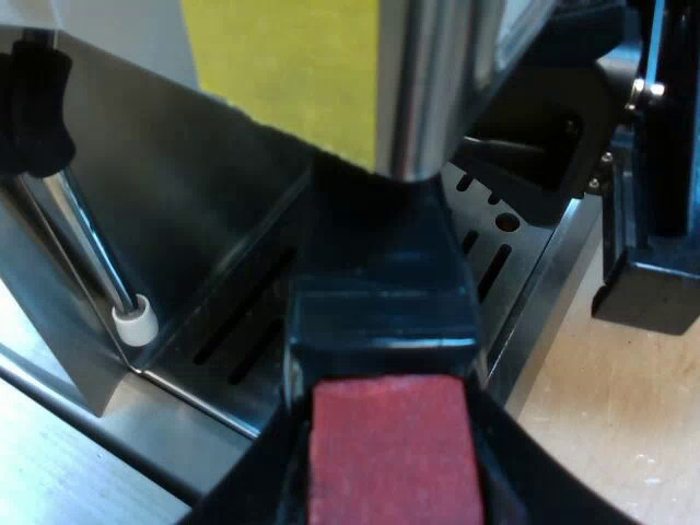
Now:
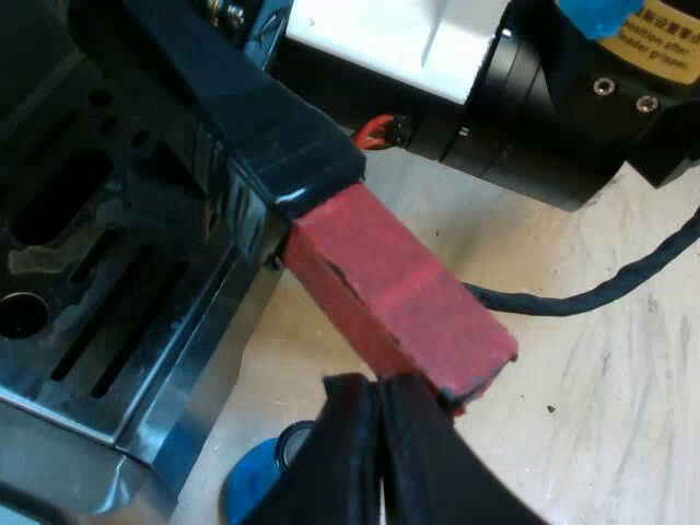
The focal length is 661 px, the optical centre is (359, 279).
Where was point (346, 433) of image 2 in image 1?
on the gripper
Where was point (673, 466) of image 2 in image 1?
out of view
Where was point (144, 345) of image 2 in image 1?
hidden
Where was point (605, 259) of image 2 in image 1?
out of view
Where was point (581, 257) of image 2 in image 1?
out of view
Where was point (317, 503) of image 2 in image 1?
on the gripper
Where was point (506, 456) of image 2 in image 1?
out of view
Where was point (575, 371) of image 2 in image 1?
out of view
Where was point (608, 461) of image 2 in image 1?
out of view
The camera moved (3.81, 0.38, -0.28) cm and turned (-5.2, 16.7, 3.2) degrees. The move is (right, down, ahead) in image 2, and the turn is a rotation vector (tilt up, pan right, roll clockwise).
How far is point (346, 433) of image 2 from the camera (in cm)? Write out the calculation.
In image 1: it moves with the camera, so can't triangulate
Depth by eye ≈ 9.4 cm
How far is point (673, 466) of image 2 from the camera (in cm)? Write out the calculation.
In image 1: out of view, so can't triangulate
Depth by eye ≈ 33.5 cm
